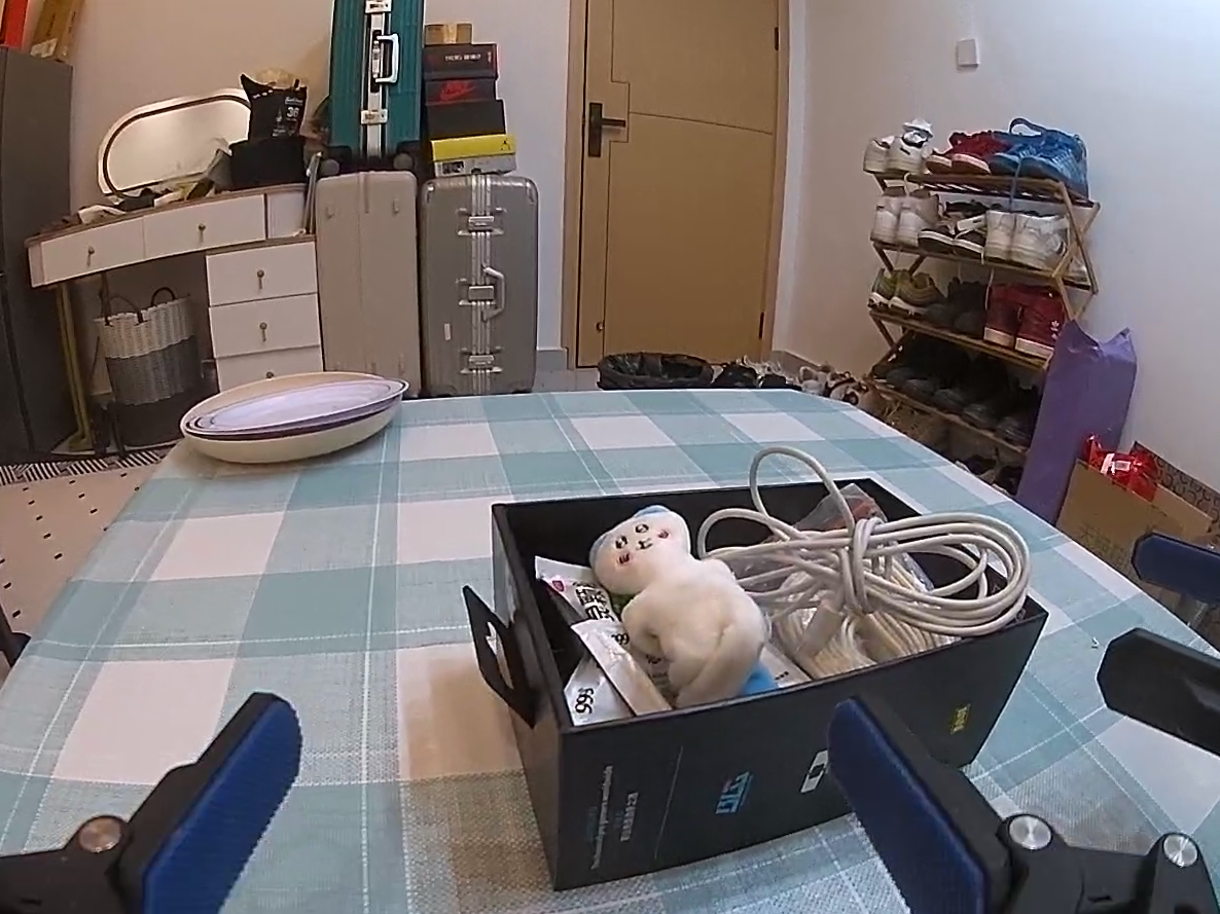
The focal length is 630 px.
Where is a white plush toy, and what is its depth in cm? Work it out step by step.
Pixel: (686, 612)
Edges: (633, 643), (730, 570)
Apparent size = sqrt((730 - 633)^2 + (643 - 570)^2) = 121 px
Physical size ≈ 3.7 cm
Distance = focal length * physical size / apparent size = 630 * 3.7 / 121 = 19.3 cm
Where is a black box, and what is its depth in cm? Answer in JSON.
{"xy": [692, 783], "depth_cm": 15.3}
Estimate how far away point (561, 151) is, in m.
2.05
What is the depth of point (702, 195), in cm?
224.6
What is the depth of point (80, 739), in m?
0.19
